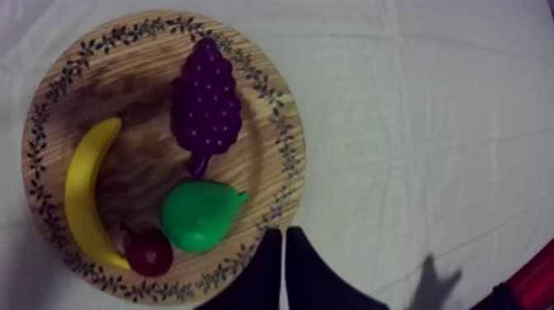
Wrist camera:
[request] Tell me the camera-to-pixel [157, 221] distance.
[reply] 33.0 cm
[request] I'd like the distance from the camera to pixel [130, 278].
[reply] 31.9 cm
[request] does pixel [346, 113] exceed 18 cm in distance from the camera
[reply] yes
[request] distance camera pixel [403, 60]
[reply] 43.2 cm
